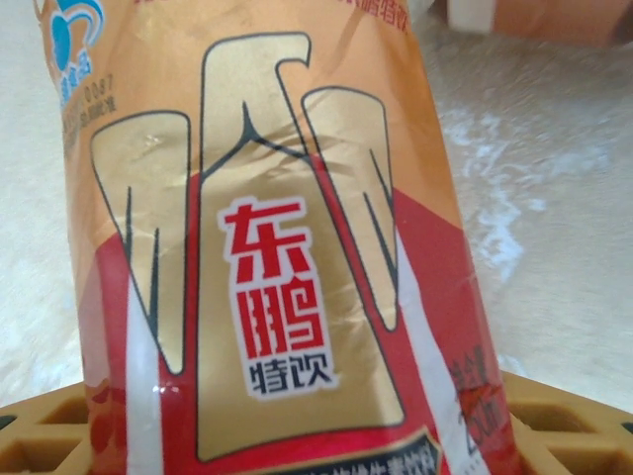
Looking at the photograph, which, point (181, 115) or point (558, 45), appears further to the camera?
point (558, 45)

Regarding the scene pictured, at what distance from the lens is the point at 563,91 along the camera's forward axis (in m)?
0.129

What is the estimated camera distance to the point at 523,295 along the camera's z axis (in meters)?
0.130

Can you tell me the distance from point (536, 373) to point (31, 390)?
18.6 centimetres

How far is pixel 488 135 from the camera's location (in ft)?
0.432

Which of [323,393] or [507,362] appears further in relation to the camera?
[507,362]

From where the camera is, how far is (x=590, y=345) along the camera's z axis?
12.7cm

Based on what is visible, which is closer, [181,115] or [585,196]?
[181,115]

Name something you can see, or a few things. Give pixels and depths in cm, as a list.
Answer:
- red-and-gold labelled bottle (268, 248): 5.3 cm

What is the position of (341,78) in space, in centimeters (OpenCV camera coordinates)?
(0.4, -2.4, 6.0)

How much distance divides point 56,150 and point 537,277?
7.17 inches

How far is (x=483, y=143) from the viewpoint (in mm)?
132

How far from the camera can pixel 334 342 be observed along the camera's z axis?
0.051m

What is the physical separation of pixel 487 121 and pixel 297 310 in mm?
112

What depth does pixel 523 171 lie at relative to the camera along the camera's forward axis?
0.427 feet

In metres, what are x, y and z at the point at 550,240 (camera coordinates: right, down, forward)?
(0.079, 0.002, 0.129)

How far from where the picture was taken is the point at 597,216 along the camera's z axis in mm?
127

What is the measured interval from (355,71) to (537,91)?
3.92 inches
